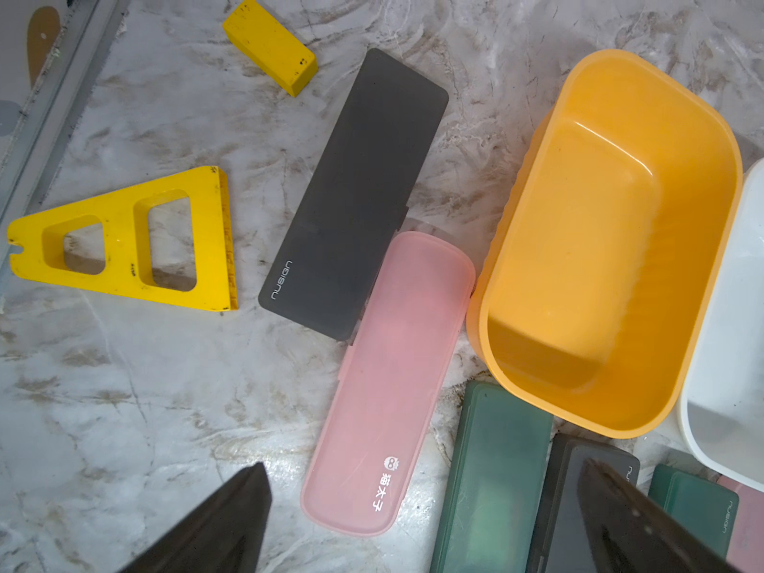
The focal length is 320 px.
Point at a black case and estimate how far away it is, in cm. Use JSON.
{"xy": [351, 213], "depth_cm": 23.1}
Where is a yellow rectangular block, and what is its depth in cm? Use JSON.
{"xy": [255, 32], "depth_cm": 23.2}
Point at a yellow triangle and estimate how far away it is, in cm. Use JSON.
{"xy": [119, 209], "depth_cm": 21.2}
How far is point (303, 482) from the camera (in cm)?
24.3
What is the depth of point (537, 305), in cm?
28.1
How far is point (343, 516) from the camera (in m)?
0.23
